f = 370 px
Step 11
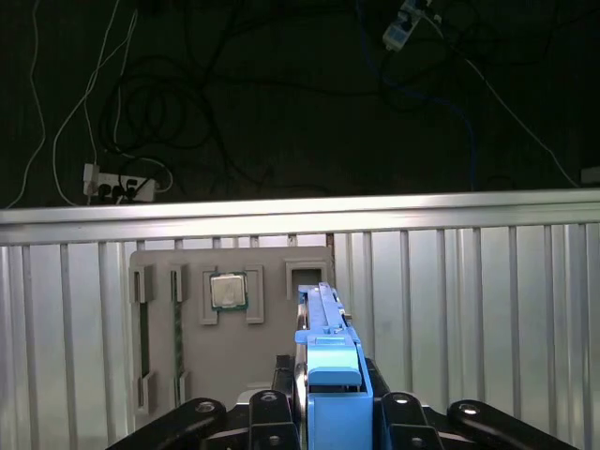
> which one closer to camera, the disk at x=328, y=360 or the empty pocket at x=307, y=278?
disk
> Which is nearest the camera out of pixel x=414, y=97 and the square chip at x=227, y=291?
square chip at x=227, y=291
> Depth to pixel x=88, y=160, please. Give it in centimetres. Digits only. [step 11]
120.7
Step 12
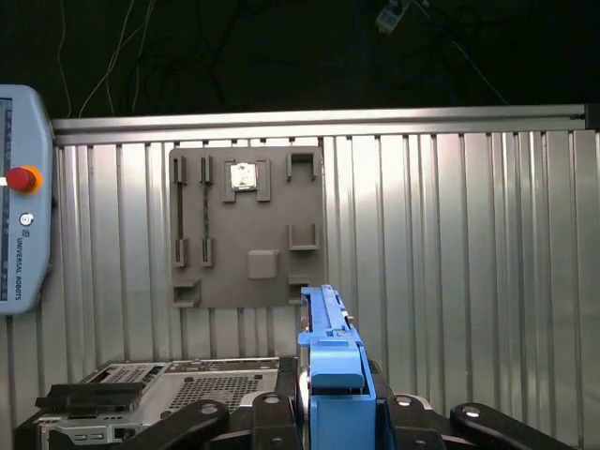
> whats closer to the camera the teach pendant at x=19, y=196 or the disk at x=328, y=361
disk
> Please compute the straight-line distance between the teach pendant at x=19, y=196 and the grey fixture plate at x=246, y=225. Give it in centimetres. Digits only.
29.1
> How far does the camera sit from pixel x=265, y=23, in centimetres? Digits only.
133.6
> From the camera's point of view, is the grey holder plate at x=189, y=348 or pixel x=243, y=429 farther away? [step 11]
grey holder plate at x=189, y=348
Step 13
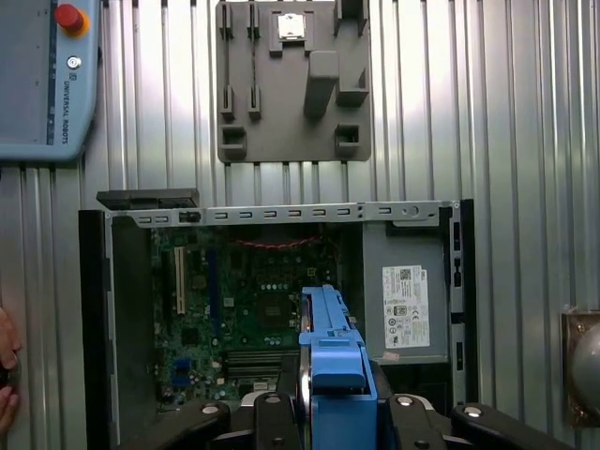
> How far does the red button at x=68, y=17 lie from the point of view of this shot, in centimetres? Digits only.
44.8
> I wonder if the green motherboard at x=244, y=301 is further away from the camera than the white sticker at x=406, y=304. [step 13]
Yes.
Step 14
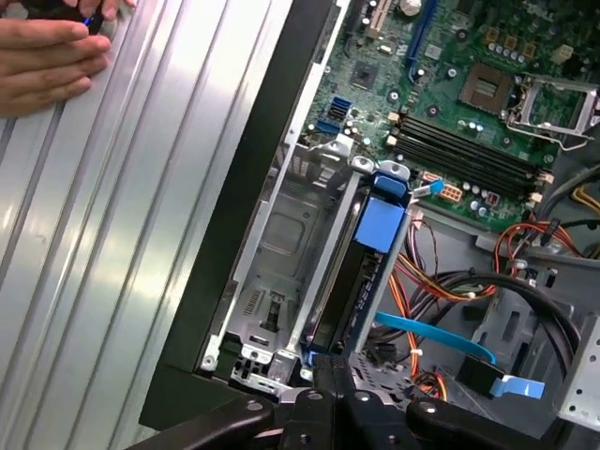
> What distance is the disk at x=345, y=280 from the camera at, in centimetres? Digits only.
21.1
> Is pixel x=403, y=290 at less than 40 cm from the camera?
Yes.
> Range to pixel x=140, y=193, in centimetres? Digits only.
35.9
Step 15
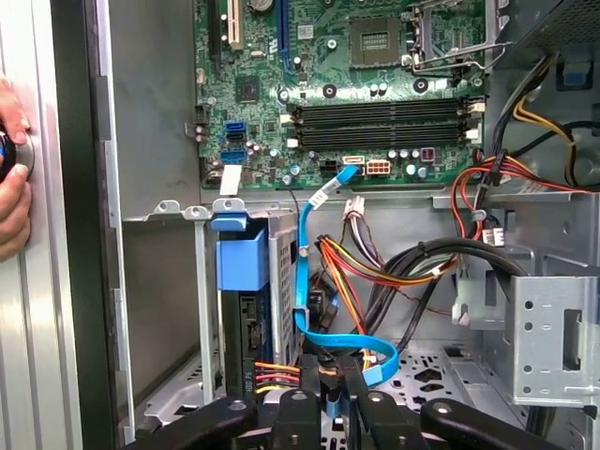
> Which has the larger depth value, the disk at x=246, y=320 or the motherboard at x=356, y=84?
motherboard
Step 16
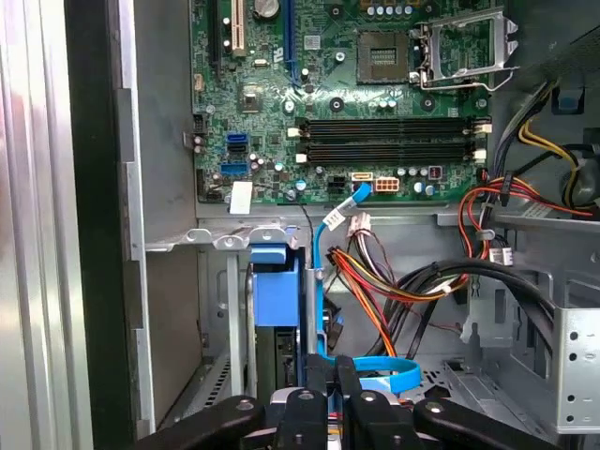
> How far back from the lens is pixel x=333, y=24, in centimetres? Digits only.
30.3
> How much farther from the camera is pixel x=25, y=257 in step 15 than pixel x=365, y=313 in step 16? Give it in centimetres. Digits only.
5.8
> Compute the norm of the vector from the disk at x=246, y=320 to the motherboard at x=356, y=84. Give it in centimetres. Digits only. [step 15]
21.8
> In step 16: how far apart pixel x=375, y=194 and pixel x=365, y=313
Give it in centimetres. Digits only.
10.8
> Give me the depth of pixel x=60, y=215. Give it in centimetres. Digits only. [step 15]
38.5
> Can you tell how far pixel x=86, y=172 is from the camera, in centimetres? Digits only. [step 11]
116.7
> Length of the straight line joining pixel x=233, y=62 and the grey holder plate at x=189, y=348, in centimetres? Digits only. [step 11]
107.3
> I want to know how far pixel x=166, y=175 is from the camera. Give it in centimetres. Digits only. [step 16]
26.2
